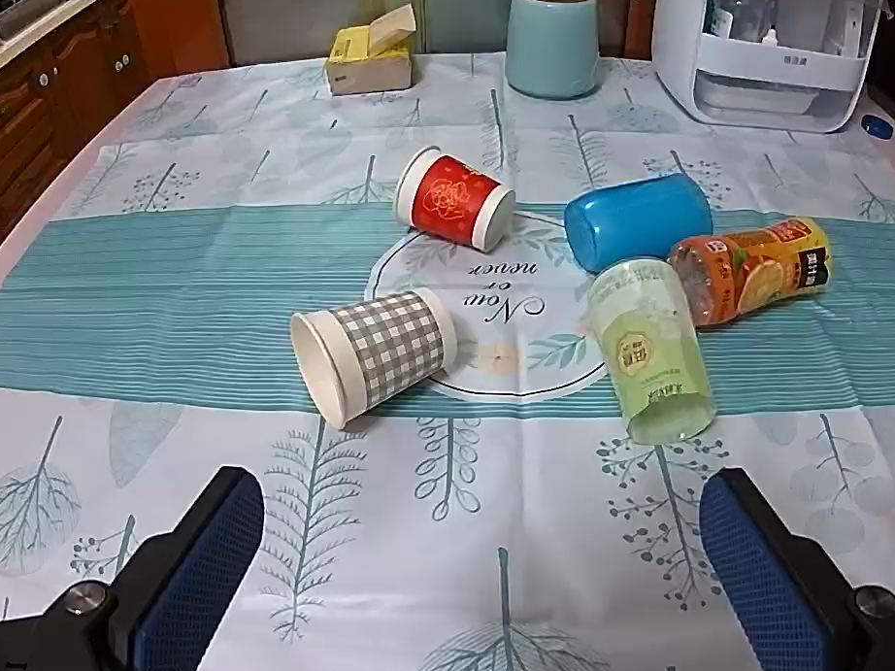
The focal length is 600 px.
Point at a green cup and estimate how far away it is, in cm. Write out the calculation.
Pixel: (636, 307)
Opposite edges: (606, 364), (696, 337)
Size in pixels = √((696 - 606)² + (364 - 337)²) = 94 px
Physical size ≈ 5.6 cm
Depth = focal length × physical size / size in pixels = 600 × 5.6 / 94 = 35.7 cm
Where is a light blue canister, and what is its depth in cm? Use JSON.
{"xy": [550, 52], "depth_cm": 63.3}
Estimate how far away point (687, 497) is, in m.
0.323
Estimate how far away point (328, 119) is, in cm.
64.6
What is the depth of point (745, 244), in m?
0.390
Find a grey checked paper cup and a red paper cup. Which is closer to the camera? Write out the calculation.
Grey checked paper cup: pixel (367, 351), depth ≈ 32.9 cm
Red paper cup: pixel (453, 201), depth ≈ 44.4 cm
Depths: 32.9 < 44.4
Closer: grey checked paper cup
